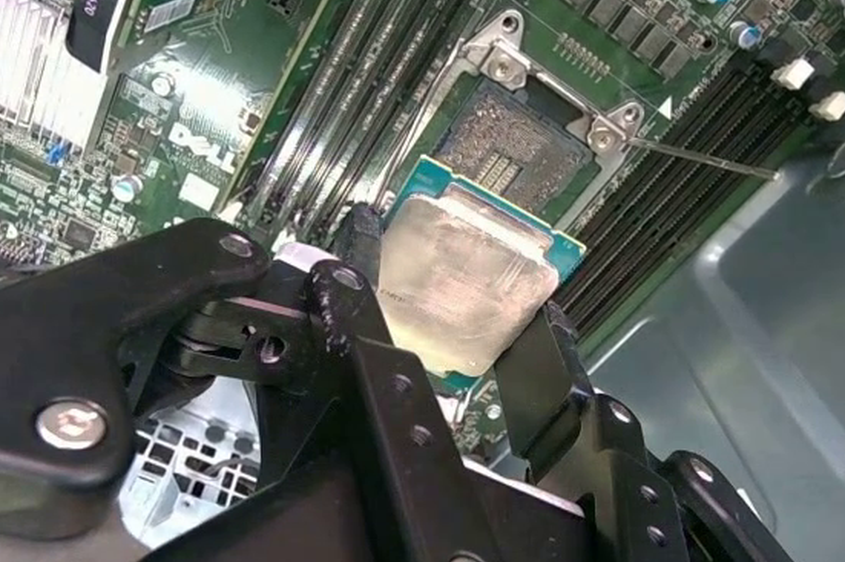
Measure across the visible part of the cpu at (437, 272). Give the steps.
Actual span: about 4.2 cm
Opposite edges: (382, 241), (529, 324)
Span in the image = sqrt((529 - 382)^2 + (324 - 241)^2) = 169 px
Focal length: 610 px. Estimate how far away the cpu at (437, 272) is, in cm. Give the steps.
Depth = focal length * actual span / span in the image = 610 * 4.2 / 169 = 15.2 cm
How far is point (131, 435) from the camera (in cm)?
6.4
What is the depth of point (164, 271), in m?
0.09
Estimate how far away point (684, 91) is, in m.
0.22
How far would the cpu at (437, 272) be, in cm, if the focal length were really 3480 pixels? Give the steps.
Depth = focal length * actual span / span in the image = 3480 * 4.2 / 169 = 86.5 cm
